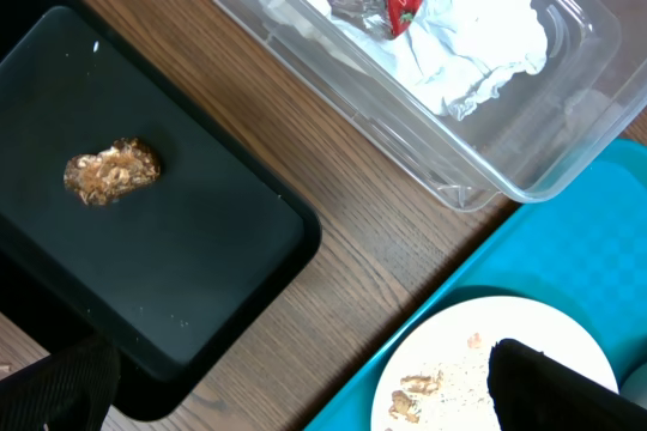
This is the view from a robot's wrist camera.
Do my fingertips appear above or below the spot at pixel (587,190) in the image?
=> The fingertips appear below the spot at pixel (587,190) in the image.
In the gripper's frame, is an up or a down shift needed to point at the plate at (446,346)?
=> Move the gripper down.
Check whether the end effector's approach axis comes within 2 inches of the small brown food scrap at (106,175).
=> No
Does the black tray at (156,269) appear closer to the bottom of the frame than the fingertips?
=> No.
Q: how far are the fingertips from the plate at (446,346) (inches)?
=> roughly 9.4 inches
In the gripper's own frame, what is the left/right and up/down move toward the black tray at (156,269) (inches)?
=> Go 4.4 inches left and 3.7 inches down.
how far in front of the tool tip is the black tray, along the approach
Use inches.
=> Still 6.9 inches.
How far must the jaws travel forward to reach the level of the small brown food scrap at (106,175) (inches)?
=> Close to 7.1 inches.
